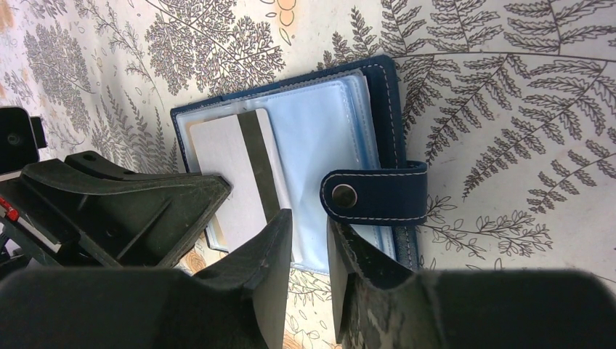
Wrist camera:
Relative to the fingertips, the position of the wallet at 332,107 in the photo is higher.
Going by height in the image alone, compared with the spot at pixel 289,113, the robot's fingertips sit lower.
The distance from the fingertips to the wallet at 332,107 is 52 millimeters.
